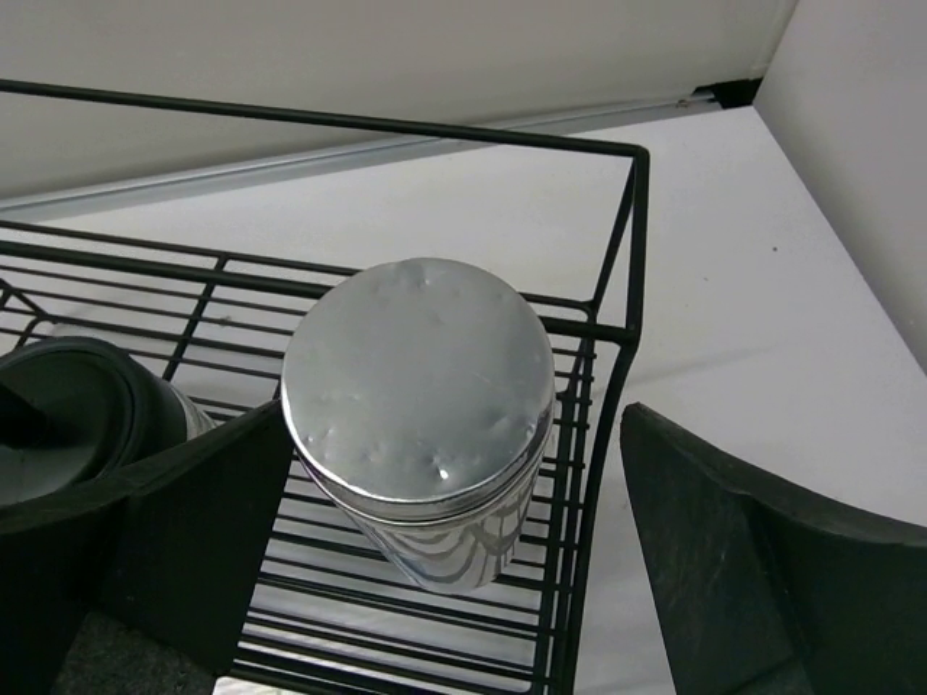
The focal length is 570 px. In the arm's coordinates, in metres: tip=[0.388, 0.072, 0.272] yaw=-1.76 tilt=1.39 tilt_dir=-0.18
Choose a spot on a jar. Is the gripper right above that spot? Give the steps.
Jar: pixel (416, 390)
Spot straight below the gripper: (453, 416)
Error right in the picture ≈ -0.003 m
Error up in the picture ≈ -0.010 m, after correcting for the viewing angle (in raw pixels, the point is above the landing spot)
Picture right, in the arm's axes = (cos(yaw), sin(yaw)) = (cos(-1.76), sin(-1.76)) = (-0.188, -0.982)
Picture up, in the arm's axes = (-sin(yaw), cos(yaw)) = (0.982, -0.188)
Move = error right * picture right + error up * picture up = -0.003 * (-0.188, -0.982) + (-0.010) * (0.982, -0.188) = (-0.009, 0.005) m
Goal = tip + move = (0.388, 0.072) + (-0.009, 0.005) = (0.379, 0.077) m
Distance to move = sqrt((-0.009)^2 + 0.005^2) = 0.010 m
Lined up (within 0.02 m)? 0.010 < 0.02, so yes
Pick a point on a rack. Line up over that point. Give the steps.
Rack: pixel (336, 623)
Spot straight below the gripper: (453, 416)
Error right in the picture ≈ -0.095 m
Error up in the picture ≈ -0.036 m
Picture right, in the arm's axes = (cos(yaw), sin(yaw)) = (cos(-1.76), sin(-1.76)) = (-0.188, -0.982)
Picture up, in the arm's axes = (-sin(yaw), cos(yaw)) = (0.982, -0.188)
Move = error right * picture right + error up * picture up = -0.095 * (-0.188, -0.982) + (-0.036) * (0.982, -0.188) = (-0.017, 0.100) m
Goal = tip + move = (0.388, 0.072) + (-0.017, 0.100) = (0.371, 0.172) m
Distance to move = sqrt((-0.017)^2 + 0.100^2) = 0.101 m
Lined up to begin with (within 0.02 m)? 0.101 >= 0.02, so no
